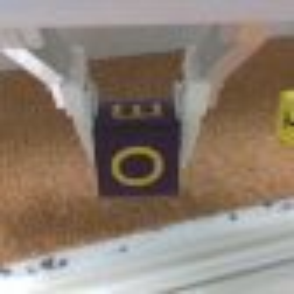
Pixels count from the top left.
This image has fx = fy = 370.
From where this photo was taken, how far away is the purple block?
around 15.8 cm
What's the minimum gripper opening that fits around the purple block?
around 3.5 cm
